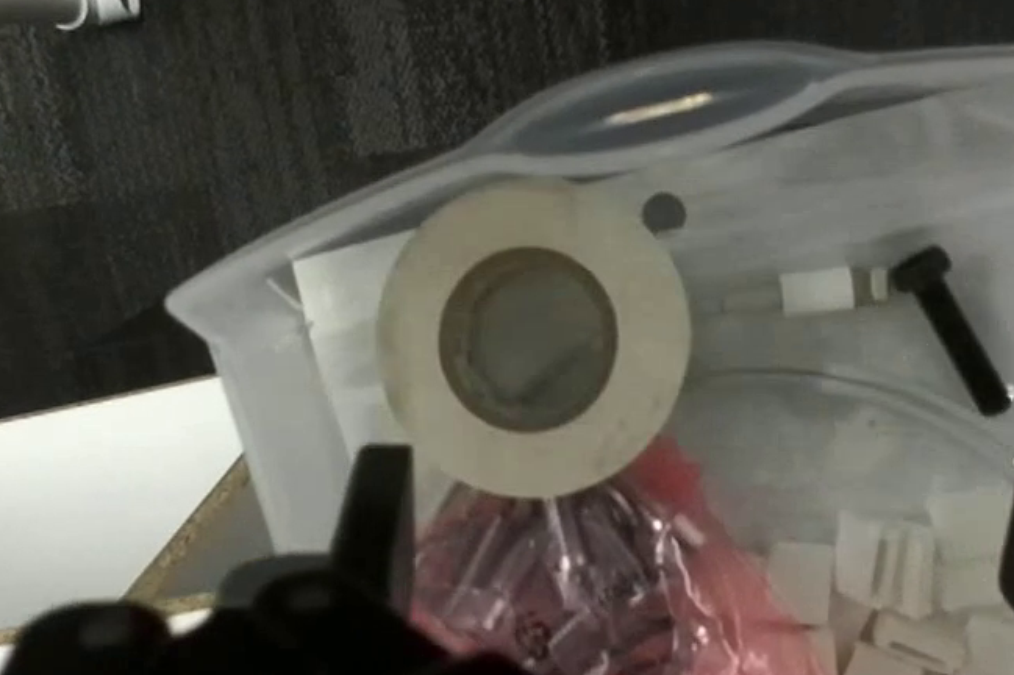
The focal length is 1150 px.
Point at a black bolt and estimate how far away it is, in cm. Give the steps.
Position in the image: (919, 274)
Edges: (909, 258), (1008, 395)
Size in the image = √((1008 − 909)² + (395 − 258)²) = 169 px
True size ≈ 3.0 cm
Distance from the camera = focal length × true size ÷ size in the image = 1150 × 3.0 ÷ 169 = 20.4 cm
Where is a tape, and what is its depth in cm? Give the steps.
Position in the image: (536, 325)
Edges: (474, 486), (589, 192)
Size in the image = √((589 − 474)² + (486 − 192)²) = 316 px
True size ≈ 5.4 cm
Distance from the camera = focal length × true size ÷ size in the image = 1150 × 5.4 ÷ 316 = 19.7 cm
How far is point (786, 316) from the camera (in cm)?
20.6
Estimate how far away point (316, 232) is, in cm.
19.0
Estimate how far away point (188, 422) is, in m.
0.604
